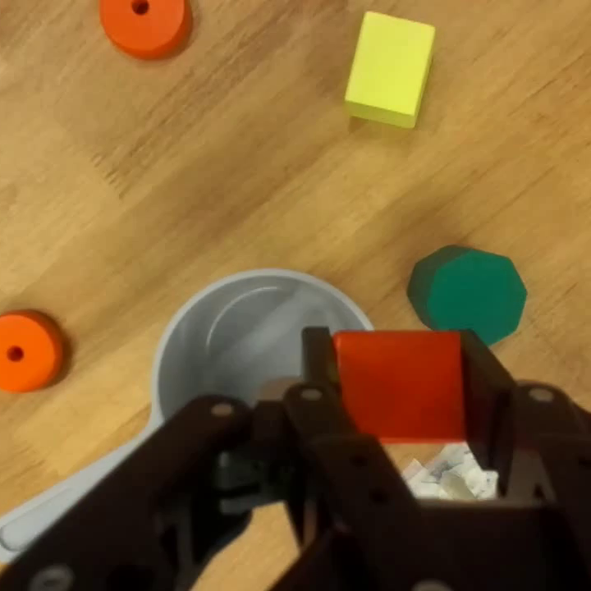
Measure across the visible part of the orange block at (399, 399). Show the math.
Real size ≈ 2.9 cm
Edges: (398, 331), (401, 443)
Size in pixels = √((401 − 398)² + (443 − 331)²) = 112 px
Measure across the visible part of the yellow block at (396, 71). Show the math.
Real size ≈ 3.0 cm
Edges: (352, 61), (427, 79)
Size in pixels = √((427 − 352)² + (79 − 61)²) = 77 px
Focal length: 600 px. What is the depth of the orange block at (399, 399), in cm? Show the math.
Depth = focal length × real size / size in pixels = 600 × 2.9 / 112 = 15.5 cm
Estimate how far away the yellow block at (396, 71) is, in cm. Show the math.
Depth = focal length × real size / size in pixels = 600 × 3.0 / 77 = 23.4 cm
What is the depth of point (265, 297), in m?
0.268
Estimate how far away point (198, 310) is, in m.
0.227
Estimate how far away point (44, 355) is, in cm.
26.8
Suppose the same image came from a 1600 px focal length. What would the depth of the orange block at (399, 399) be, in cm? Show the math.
Depth = focal length × real size / size in pixels = 1600 × 2.9 / 112 = 41.4 cm
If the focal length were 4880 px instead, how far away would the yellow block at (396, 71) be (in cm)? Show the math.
Depth = focal length × real size / size in pixels = 4880 × 3.0 / 77 = 190.1 cm
